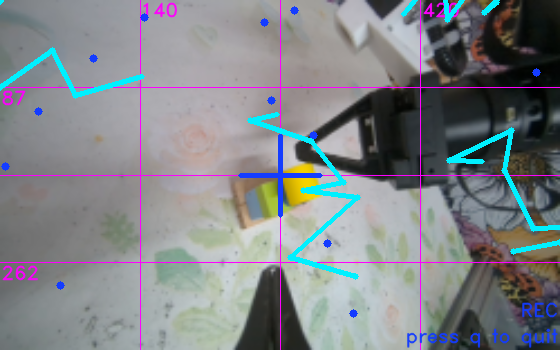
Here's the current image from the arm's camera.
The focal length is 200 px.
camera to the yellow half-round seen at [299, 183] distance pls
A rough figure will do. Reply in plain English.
Somewhere near 7 in.
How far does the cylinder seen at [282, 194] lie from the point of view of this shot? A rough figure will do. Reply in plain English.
The camera is 7 in from the cylinder seen at [282, 194].
